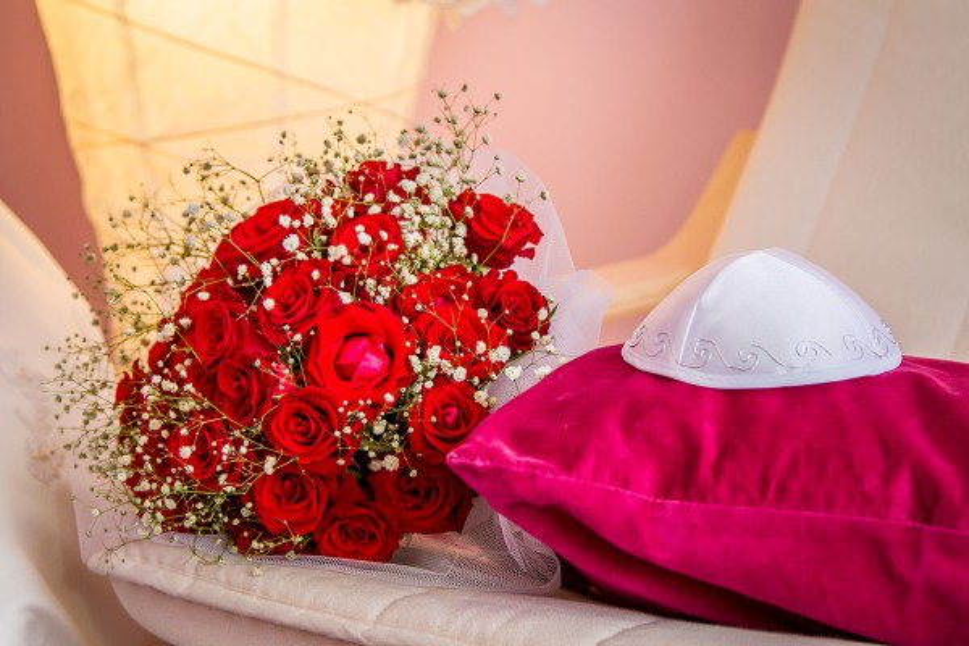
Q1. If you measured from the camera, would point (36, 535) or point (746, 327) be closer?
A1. Point (746, 327), it seems.

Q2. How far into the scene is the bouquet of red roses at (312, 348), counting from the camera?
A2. Somewhere near 101.7cm.

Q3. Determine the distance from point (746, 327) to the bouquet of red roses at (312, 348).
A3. Best guess: 24.9cm.

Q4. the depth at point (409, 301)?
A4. It's 105.5cm away.

